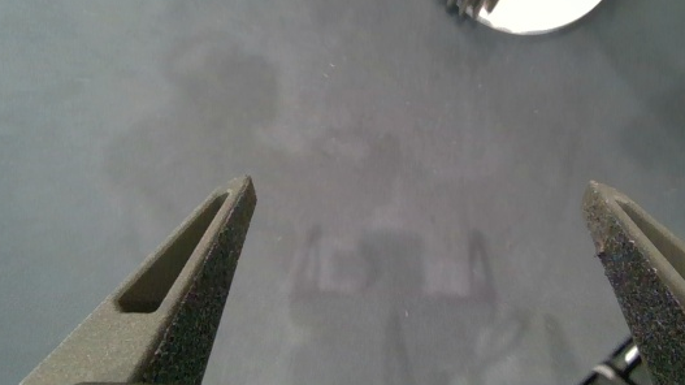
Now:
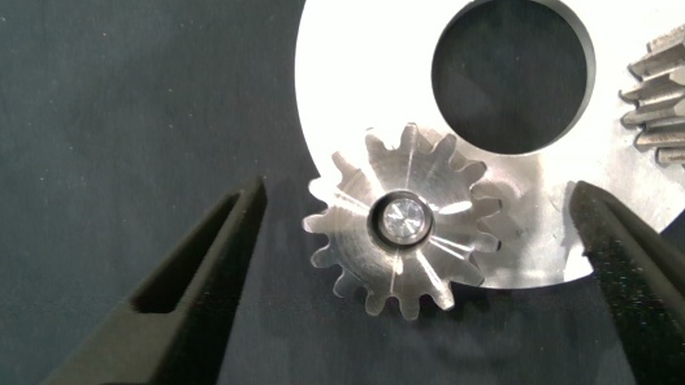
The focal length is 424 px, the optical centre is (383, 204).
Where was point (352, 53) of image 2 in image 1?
out of view
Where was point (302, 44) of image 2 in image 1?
out of view
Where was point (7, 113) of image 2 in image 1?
out of view
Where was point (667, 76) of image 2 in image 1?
out of view
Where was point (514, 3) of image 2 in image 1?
out of view
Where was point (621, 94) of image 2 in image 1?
out of view
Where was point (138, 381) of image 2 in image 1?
on the gripper
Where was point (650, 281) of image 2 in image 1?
on the gripper
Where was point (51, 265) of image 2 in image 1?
out of view
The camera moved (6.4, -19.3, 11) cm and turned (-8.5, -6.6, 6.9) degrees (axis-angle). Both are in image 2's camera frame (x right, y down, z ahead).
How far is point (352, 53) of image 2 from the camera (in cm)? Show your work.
Same point in image 1: out of view, so can't triangulate
Depth by eye ~ 13.4 cm
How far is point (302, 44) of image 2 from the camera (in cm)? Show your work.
Same point in image 1: out of view, so can't triangulate
Depth by eye ~ 13.6 cm
